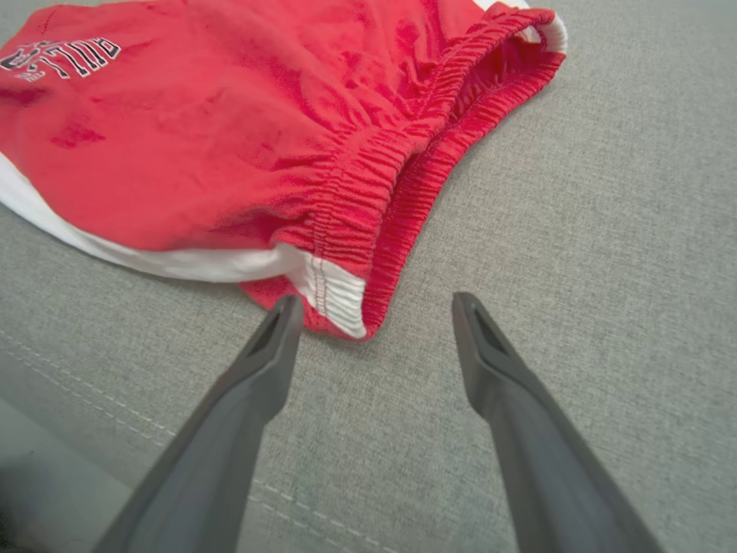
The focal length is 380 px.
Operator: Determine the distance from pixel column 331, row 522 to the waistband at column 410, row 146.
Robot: 4.8 inches.
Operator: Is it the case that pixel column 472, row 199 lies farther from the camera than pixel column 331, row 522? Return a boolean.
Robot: True
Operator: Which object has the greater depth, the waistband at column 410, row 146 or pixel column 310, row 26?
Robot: Pixel column 310, row 26.
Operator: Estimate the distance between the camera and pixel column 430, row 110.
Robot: 6.3 inches.
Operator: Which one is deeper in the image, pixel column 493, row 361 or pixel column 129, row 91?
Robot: Pixel column 129, row 91.
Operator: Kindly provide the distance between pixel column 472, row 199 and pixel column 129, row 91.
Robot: 6.9 inches.
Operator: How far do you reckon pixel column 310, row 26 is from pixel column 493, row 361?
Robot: 8.3 inches.
